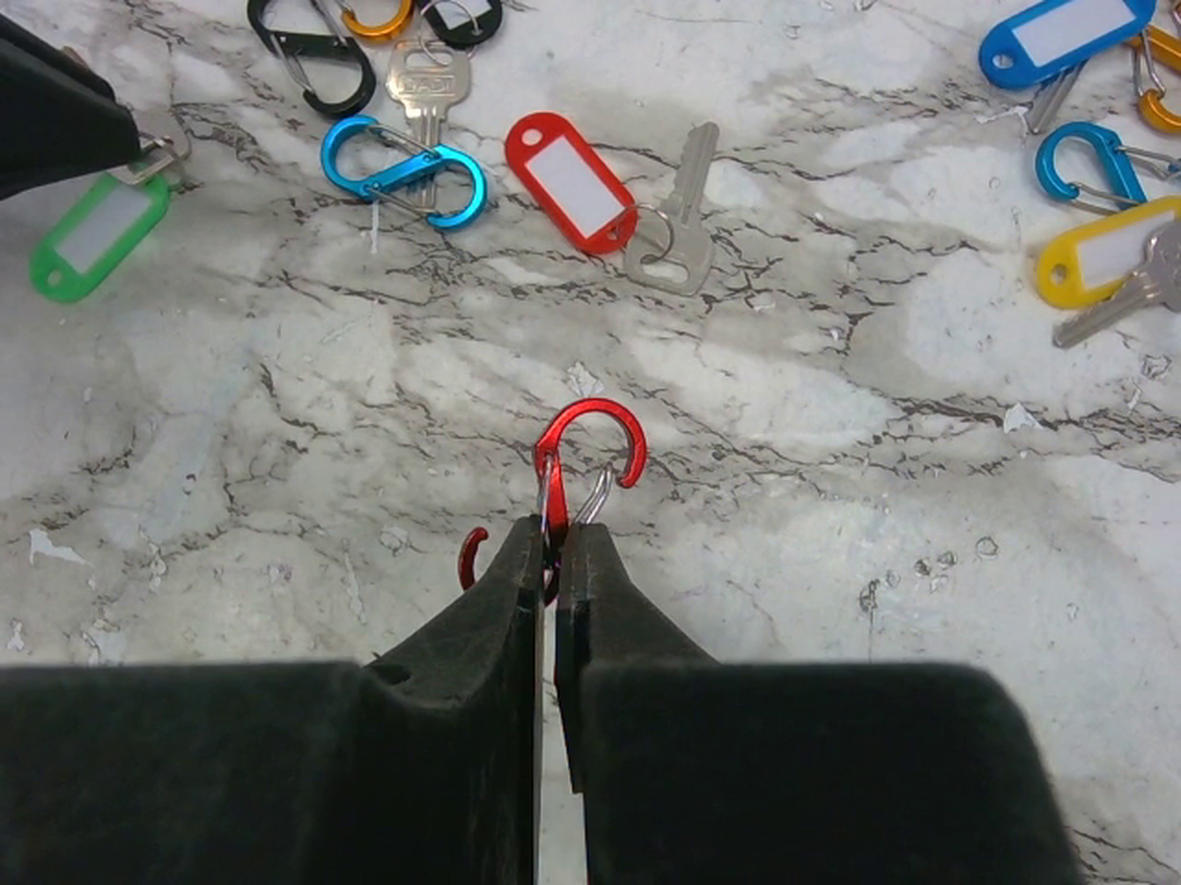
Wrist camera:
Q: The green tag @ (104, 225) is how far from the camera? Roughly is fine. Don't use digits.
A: Eight inches
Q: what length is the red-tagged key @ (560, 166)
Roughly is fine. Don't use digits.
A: Two inches
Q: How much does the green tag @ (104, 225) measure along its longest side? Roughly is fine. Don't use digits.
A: Two inches
